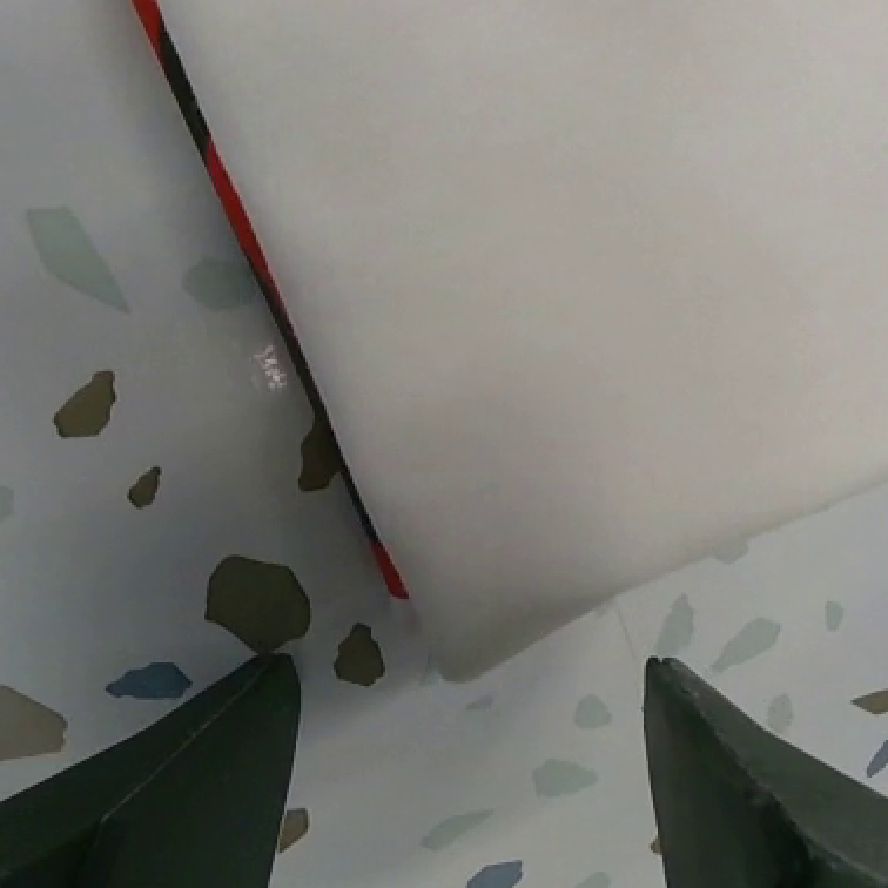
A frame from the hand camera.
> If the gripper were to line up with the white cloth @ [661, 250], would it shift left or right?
right
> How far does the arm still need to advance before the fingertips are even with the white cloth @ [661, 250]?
30 mm
